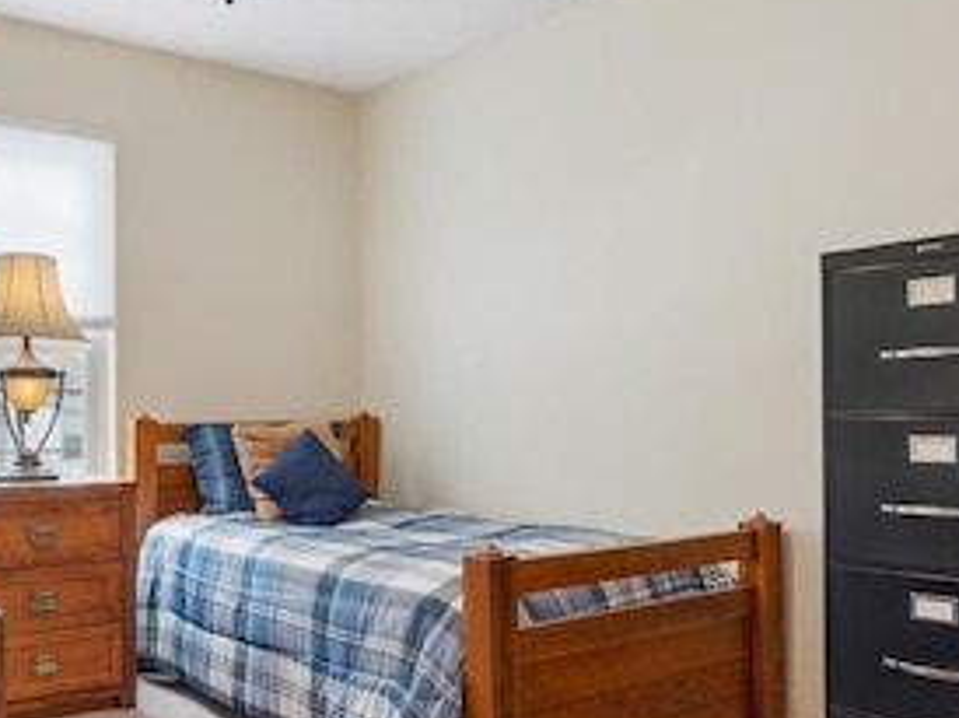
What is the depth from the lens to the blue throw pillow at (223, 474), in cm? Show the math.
Opposite edges: (208, 423), (228, 513)
Actual span across the view ~ 36.0 cm
Span in the image = sqrt((228 - 208)**2 + (513 - 423)**2) = 92 px
Focal length ~ 1040 px
Distance from the camera = focal length * actual span / span in the image = 1040 * 36.0 / 92 = 407.0 cm
